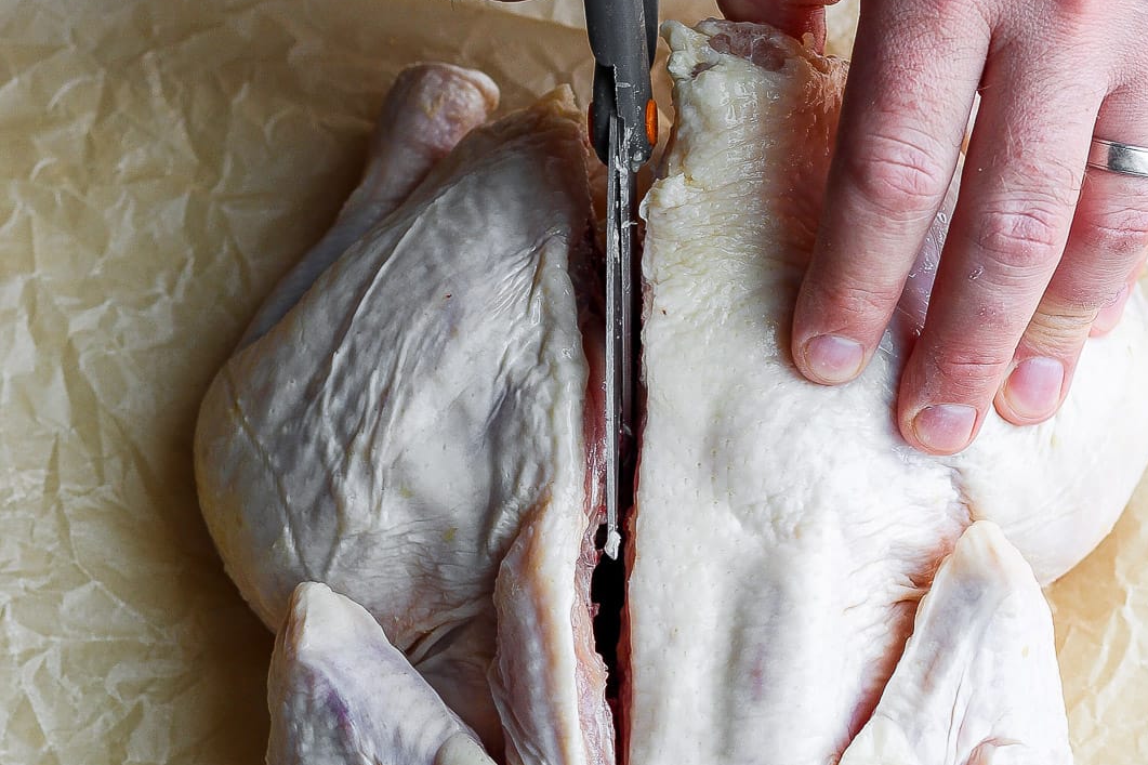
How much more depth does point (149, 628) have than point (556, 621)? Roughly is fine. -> 0.10 m
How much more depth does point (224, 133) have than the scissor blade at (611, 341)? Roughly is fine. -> 0.12 m
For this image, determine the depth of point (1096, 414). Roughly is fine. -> 0.61 m
